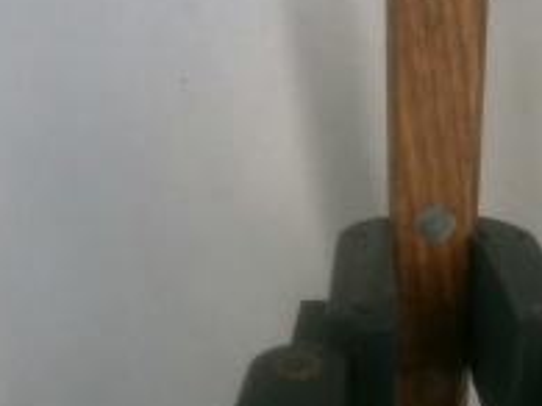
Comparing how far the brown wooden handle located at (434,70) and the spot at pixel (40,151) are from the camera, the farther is the spot at pixel (40,151).
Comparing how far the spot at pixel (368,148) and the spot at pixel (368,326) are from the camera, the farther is the spot at pixel (368,148).
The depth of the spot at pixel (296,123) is 151 mm.
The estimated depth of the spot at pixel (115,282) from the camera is 151 mm.
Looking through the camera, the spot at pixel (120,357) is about 148 mm away.
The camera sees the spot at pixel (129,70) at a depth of 159 mm.
